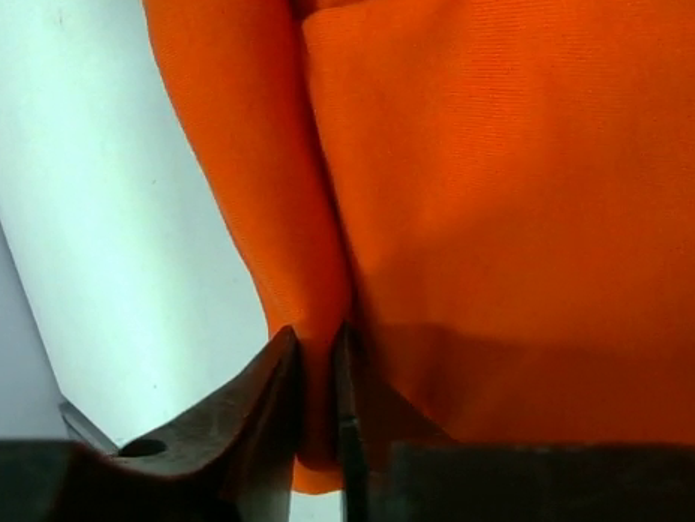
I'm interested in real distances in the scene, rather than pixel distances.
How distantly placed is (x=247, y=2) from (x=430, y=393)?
92 mm

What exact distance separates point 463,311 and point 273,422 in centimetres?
4.5

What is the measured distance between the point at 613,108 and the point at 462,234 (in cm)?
3.7

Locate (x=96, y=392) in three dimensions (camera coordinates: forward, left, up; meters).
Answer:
(0.436, 0.188, -0.098)

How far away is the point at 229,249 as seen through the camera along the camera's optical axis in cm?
20.3

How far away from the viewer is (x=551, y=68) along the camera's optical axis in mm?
90

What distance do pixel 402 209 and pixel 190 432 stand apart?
0.062 meters

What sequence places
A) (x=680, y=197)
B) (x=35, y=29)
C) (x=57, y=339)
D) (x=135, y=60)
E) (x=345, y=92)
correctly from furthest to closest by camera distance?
(x=57, y=339), (x=35, y=29), (x=135, y=60), (x=345, y=92), (x=680, y=197)

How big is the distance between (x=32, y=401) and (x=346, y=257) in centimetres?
51.1

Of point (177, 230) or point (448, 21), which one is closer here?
point (448, 21)

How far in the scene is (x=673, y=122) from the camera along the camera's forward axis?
8.0cm

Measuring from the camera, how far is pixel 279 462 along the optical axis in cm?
10.4

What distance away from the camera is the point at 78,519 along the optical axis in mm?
35

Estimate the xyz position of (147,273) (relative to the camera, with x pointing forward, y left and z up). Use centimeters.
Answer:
(26.9, 9.2, -0.6)

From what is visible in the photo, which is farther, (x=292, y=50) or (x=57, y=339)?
(x=57, y=339)

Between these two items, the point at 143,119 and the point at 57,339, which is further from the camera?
the point at 57,339

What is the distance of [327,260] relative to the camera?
0.131m

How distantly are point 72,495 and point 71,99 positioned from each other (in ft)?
0.911

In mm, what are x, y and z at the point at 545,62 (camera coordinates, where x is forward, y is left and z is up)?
(90, -30, 30)

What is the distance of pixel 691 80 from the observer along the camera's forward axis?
7.7 cm

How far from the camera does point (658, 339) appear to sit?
0.093m

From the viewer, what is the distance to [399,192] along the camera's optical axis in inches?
4.75

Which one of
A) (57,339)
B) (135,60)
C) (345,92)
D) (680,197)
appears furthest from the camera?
(57,339)
